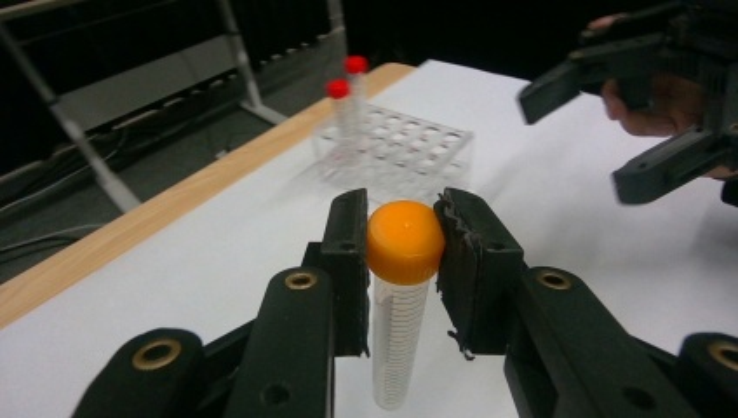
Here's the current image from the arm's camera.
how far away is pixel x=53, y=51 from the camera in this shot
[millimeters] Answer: 1480 millimetres
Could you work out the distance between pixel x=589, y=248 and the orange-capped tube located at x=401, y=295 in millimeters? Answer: 318 millimetres
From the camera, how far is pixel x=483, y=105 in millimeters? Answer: 553 millimetres
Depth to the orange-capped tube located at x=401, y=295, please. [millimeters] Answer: 95 millimetres
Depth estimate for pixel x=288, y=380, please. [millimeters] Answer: 48 millimetres
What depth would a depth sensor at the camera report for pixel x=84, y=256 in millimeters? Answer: 434 millimetres
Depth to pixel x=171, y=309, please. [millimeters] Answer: 344 millimetres
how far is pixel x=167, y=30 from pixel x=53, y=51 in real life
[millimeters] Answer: 461 millimetres
